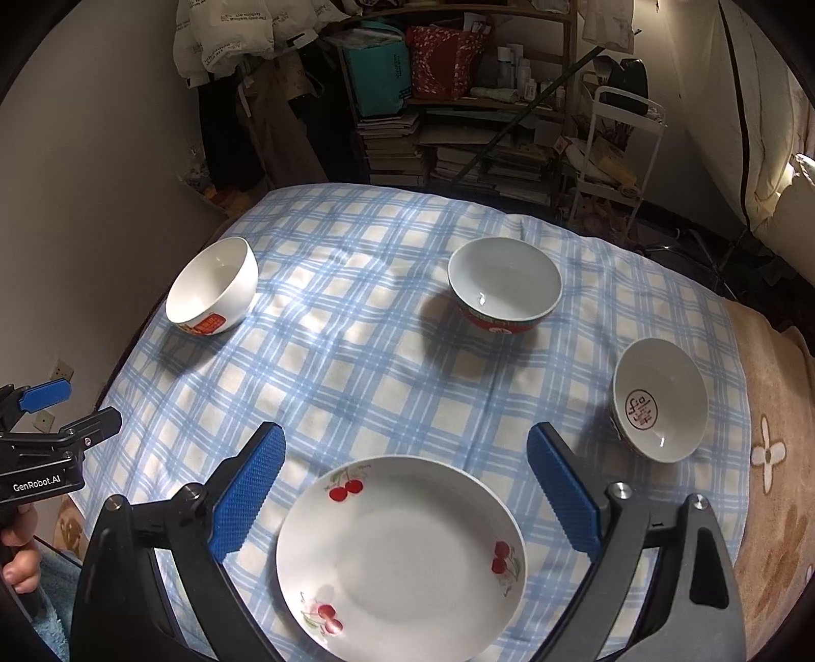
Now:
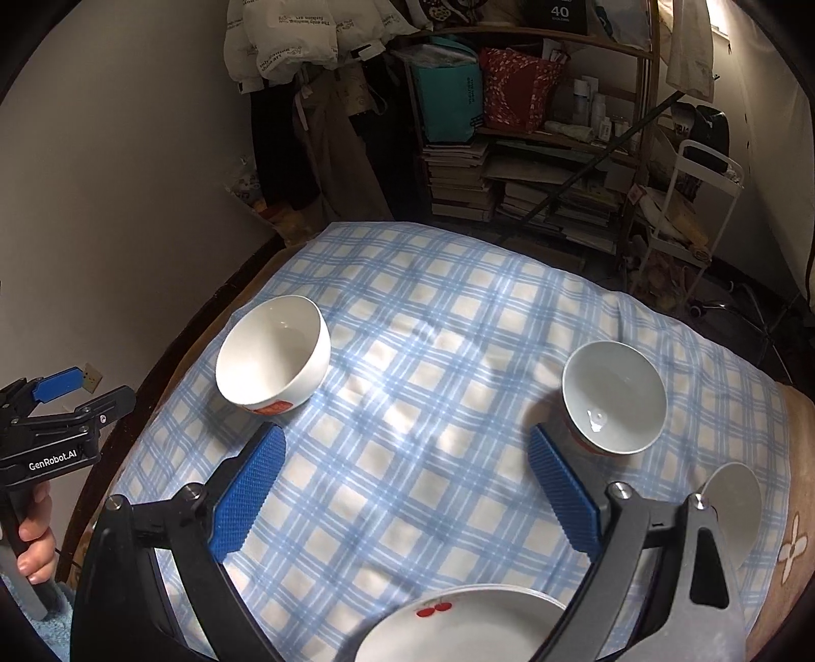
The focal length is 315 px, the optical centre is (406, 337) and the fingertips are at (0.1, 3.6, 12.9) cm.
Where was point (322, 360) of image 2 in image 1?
[250, 281]
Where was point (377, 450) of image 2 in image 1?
[295, 350]
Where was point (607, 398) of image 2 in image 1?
[495, 282]
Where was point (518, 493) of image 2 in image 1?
[420, 373]
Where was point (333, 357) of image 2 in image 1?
[262, 285]
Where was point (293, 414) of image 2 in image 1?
[229, 334]
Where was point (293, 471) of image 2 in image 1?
[226, 379]
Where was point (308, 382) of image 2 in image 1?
[237, 299]
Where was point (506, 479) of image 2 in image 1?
[406, 360]
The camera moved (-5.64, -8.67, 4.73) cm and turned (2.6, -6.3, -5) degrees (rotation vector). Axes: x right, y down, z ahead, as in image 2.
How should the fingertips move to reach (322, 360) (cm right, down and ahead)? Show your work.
Match in image 1: (250, 281)
Lens distortion: too large to triangulate
Depth by eye ≈ 29.3 cm
Right of the camera ≈ -8.0 cm
Down from the camera ≈ 2.2 cm
From the fingertips = (right, down, depth) - fingertips = (-8.0, 2.2, 29.3) - (0.1, 3.6, 12.9) = (-8.1, -1.4, 16.4) cm
If I closed now, would that point be between the fingertips? no
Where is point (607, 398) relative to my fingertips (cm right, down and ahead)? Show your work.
Match in image 1: (495, 282)
Lens distortion: too large to triangulate
Depth by eye ≈ 26.4 cm
Right of the camera ≈ 20.1 cm
Down from the camera ≈ 6.1 cm
From the fingertips = (right, down, depth) - fingertips = (20.1, 6.1, 26.4) - (0.1, 3.6, 12.9) = (20.0, 2.5, 13.5) cm
If I closed now, would that point be between the fingertips? no
